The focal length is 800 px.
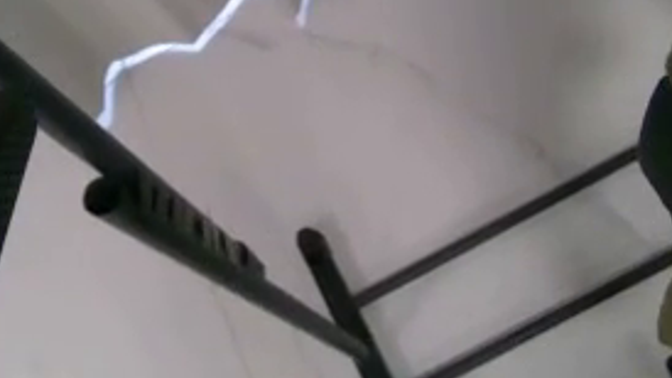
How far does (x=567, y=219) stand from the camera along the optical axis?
1139 mm

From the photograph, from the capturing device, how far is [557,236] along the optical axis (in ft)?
3.73

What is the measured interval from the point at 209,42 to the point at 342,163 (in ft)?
1.12

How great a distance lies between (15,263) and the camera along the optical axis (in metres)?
1.30

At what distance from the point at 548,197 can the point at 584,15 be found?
0.30m

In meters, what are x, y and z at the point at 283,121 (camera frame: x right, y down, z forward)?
(-0.089, -0.111, 1.291)

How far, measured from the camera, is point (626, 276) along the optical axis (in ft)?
3.59

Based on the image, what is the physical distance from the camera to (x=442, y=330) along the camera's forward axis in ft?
3.71

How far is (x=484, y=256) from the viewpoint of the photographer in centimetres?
115.0

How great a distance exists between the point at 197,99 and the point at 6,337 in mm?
501

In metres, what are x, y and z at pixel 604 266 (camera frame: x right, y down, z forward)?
(0.359, 0.102, 1.110)

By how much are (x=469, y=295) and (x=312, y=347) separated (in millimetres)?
235

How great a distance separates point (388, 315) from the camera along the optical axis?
115.3 cm

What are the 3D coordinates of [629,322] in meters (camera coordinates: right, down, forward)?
(0.380, 0.173, 1.082)

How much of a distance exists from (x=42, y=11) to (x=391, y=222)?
0.62m

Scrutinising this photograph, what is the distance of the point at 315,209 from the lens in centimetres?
123.0

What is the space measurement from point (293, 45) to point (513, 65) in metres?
0.36

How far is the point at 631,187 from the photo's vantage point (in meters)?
1.13
